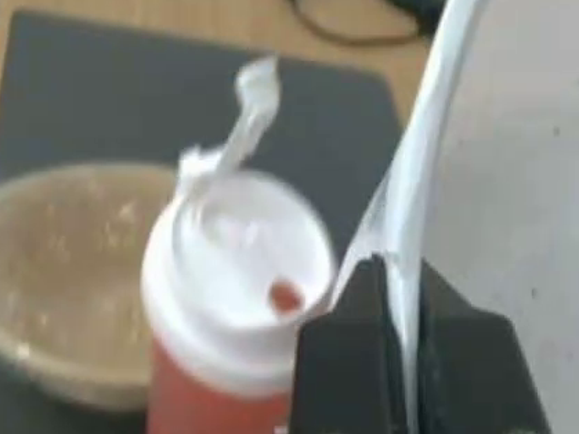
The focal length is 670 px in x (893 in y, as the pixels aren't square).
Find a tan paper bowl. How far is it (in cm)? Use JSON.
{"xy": [46, 253], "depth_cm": 45.4}
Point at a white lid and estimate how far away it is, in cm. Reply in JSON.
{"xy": [235, 235], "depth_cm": 30.1}
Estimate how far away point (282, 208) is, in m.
0.32
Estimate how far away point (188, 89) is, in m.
0.65
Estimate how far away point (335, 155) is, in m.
0.67
